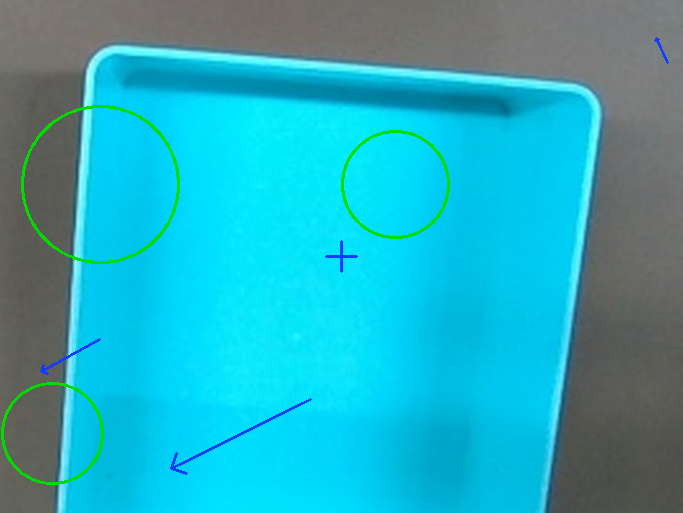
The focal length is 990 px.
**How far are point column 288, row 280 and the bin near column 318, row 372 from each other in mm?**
58mm.

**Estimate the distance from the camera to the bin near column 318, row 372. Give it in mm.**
587mm.

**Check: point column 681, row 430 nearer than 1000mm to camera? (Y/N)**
Y.

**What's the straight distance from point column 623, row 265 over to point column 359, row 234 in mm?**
156mm.

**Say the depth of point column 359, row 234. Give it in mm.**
576mm.

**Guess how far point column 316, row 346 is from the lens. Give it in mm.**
584mm.

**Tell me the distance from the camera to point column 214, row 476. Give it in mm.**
590mm.

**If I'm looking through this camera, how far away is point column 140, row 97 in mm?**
543mm.

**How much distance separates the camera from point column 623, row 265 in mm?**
606mm.

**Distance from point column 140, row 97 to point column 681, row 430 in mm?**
376mm.

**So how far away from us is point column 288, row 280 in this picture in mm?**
575mm.

